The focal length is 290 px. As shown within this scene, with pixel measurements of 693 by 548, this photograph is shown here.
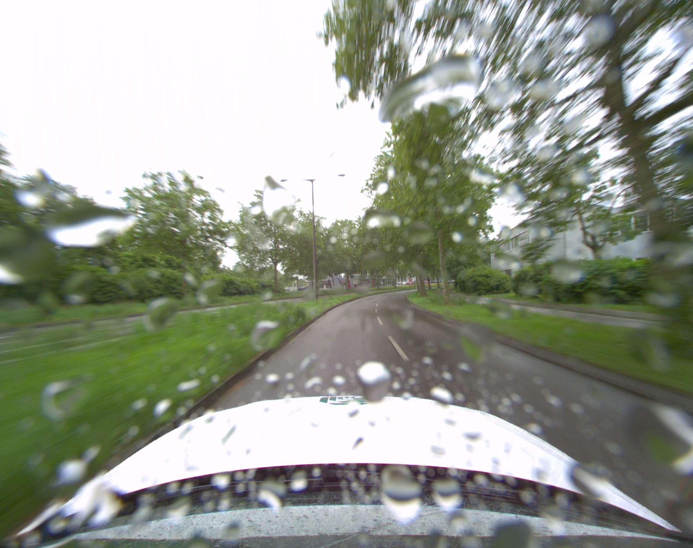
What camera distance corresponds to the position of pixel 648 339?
5.87m

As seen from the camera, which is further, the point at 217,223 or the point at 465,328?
the point at 217,223

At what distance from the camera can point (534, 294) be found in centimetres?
2251

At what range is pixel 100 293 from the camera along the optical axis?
23.3 metres

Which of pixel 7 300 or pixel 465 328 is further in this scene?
pixel 7 300

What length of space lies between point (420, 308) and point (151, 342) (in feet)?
54.8

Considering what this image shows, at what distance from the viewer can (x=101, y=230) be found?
31614 millimetres

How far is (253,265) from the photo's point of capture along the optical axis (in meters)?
36.9

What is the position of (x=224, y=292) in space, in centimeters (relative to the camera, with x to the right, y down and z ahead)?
(-1797, 266, 4270)

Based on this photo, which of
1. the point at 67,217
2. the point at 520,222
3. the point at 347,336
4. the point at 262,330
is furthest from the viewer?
the point at 67,217

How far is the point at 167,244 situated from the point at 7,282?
394 inches

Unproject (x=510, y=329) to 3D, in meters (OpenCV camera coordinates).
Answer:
(4.86, 1.63, 8.78)

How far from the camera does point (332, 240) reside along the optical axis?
5187cm

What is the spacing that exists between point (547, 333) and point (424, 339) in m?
3.21

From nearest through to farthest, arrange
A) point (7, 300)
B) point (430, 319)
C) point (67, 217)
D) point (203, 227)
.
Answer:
point (430, 319) → point (7, 300) → point (203, 227) → point (67, 217)

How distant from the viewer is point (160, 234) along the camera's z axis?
22.4 metres

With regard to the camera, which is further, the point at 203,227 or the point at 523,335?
the point at 203,227

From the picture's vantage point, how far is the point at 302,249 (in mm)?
40306

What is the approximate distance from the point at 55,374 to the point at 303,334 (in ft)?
21.0

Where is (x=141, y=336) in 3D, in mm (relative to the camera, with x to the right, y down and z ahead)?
(-4529, 1369, 6314)

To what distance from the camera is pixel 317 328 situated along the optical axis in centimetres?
1116

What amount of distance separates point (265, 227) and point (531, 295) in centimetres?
3202

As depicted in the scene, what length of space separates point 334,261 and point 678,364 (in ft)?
174
